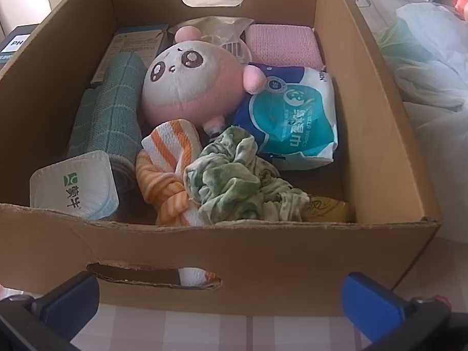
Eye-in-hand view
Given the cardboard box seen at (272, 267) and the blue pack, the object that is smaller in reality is the blue pack.
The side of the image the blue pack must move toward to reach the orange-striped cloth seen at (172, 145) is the left.
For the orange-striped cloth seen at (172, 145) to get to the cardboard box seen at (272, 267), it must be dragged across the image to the right.
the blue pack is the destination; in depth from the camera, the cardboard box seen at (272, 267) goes farther
